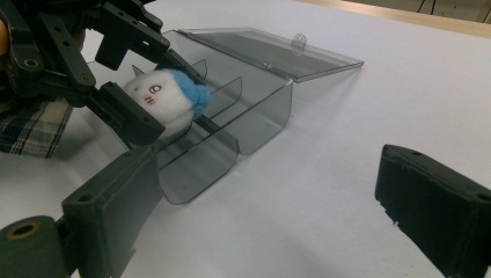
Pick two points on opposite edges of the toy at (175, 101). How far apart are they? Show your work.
Physical size ≈ 4.3 cm
Edge pixels: (152, 71), (191, 123)
Size in the image = sqrt((191 - 152)^2 + (123 - 71)^2) = 65 px
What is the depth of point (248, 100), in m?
0.246
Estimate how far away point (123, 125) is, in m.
0.139
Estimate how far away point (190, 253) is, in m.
0.151
